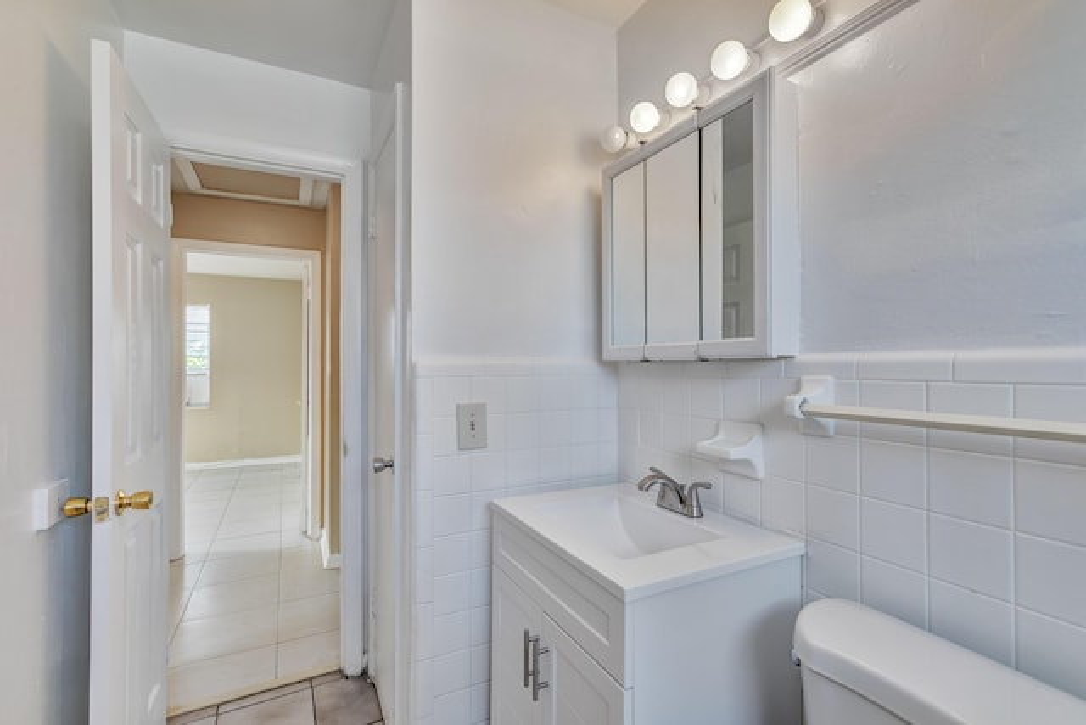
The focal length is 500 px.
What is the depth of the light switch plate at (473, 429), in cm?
145.0
